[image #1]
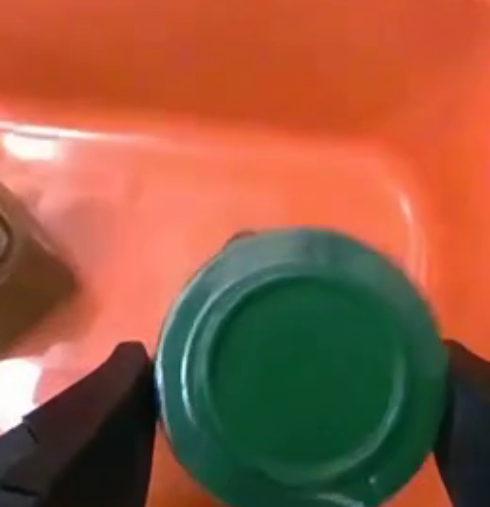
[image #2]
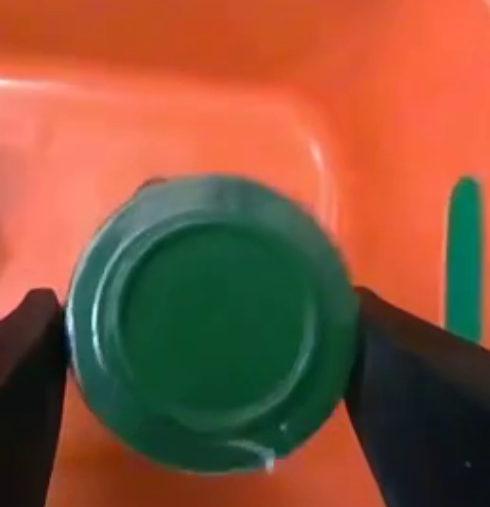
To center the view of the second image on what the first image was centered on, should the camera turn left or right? left
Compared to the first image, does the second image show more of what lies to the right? yes
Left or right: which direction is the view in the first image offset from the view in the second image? left
